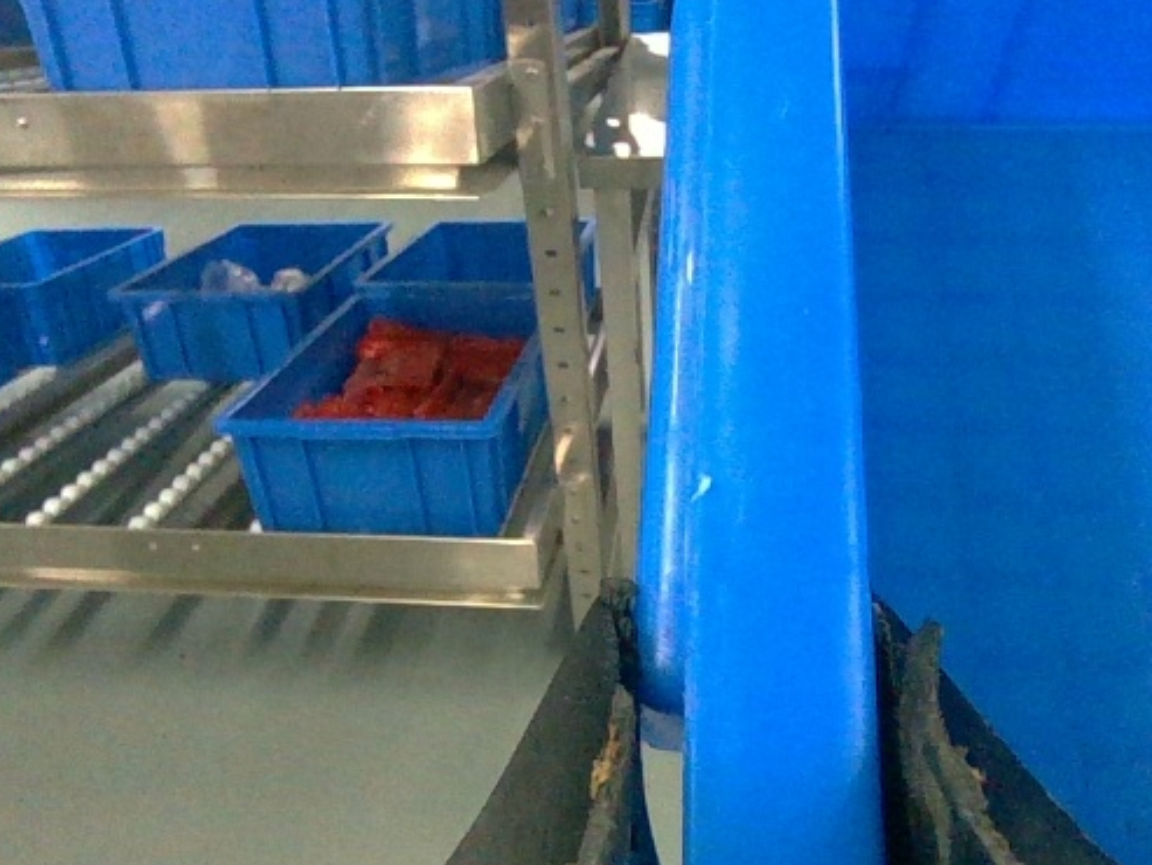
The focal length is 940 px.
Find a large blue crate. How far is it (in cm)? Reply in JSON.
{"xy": [199, 335], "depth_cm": 156.3}
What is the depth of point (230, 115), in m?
0.85
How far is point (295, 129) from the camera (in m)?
0.85
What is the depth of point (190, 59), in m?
0.84
